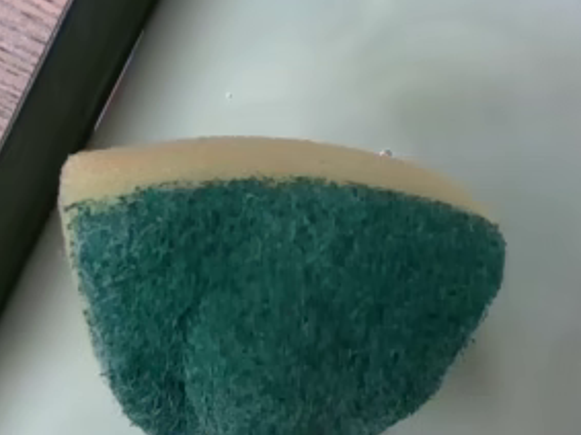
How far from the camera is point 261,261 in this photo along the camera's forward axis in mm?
85

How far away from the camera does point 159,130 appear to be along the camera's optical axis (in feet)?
0.590

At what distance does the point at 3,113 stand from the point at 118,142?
0.032 metres

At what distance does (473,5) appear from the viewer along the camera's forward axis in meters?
0.183

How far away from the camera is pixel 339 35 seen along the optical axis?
0.181 meters

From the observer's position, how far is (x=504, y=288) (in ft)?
0.622

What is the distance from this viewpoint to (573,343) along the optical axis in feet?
0.629

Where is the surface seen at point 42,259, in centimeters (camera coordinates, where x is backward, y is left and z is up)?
(-17.9, 6.8, -1.2)

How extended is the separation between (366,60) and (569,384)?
4.31 inches

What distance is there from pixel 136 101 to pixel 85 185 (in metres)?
0.097

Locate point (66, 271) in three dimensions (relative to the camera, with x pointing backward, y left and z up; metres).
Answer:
(-0.180, 0.061, -0.015)

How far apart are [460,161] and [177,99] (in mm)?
79

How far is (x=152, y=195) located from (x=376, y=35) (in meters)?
0.117

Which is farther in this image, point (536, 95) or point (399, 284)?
point (536, 95)

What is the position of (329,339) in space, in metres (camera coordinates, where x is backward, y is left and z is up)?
(-0.086, -0.005, -0.016)

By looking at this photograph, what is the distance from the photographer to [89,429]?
18.4cm

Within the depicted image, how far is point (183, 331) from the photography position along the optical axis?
0.085 m

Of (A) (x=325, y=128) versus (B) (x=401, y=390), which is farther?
(A) (x=325, y=128)

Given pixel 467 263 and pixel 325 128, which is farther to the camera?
pixel 325 128

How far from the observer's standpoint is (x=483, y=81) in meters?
0.185

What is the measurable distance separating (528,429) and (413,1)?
0.413 ft
